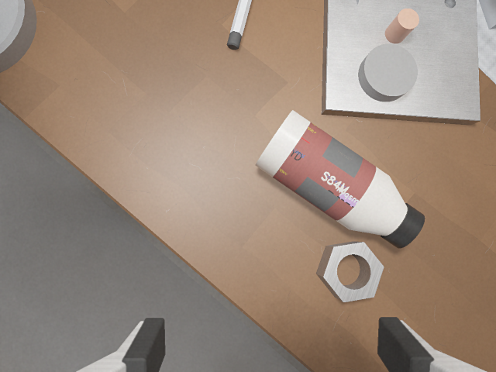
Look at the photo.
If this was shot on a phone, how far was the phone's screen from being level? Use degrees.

8

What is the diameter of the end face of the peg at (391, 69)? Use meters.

0.04

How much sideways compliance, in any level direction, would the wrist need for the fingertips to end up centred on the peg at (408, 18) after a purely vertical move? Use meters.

0.23

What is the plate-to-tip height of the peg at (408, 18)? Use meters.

0.02

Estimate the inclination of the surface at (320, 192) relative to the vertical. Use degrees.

41

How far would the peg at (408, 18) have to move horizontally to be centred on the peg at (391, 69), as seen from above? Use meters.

0.04

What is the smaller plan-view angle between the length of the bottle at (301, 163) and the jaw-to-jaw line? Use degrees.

34

